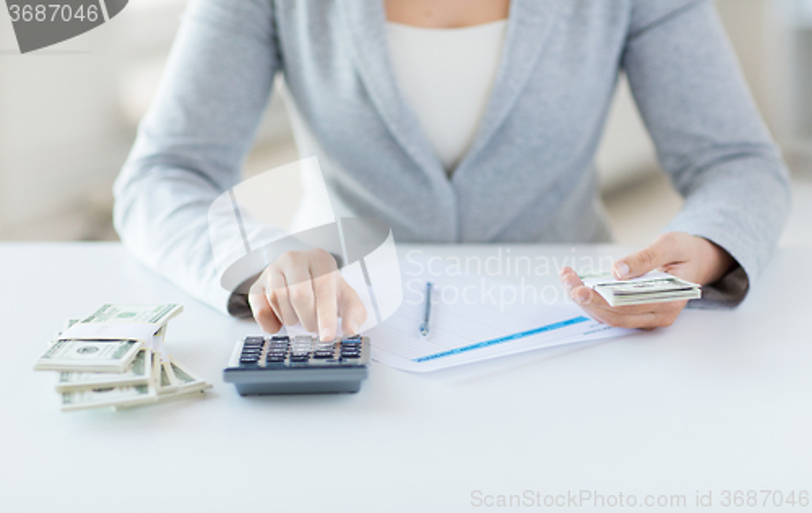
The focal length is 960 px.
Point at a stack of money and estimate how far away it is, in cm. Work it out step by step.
Pixel: (119, 359)
Edges: (36, 361), (210, 385)
Span in pixels = √((210 − 36)² + (385 − 361)²) = 176 px
Actual span ≈ 14.6 cm
Distance = focal length × actual span ÷ span in pixels = 960 × 14.6 ÷ 176 = 79.6 cm
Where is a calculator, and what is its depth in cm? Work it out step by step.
Pixel: (298, 364)
Edges: (223, 372), (367, 361)
Span in pixels = √((367 − 223)² + (372 − 361)²) = 144 px
Actual span ≈ 12.1 cm
Distance = focal length × actual span ÷ span in pixels = 960 × 12.1 ÷ 144 = 80.7 cm
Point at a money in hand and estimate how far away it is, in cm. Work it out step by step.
Pixel: (642, 289)
Edges: (583, 283), (700, 289)
Span in pixels = √((700 − 583)² + (289 − 283)²) = 117 px
Actual span ≈ 10.8 cm
Distance = focal length × actual span ÷ span in pixels = 960 × 10.8 ÷ 117 = 88.6 cm
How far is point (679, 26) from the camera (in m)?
1.225
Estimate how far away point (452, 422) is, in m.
0.770
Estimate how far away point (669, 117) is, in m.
1.261
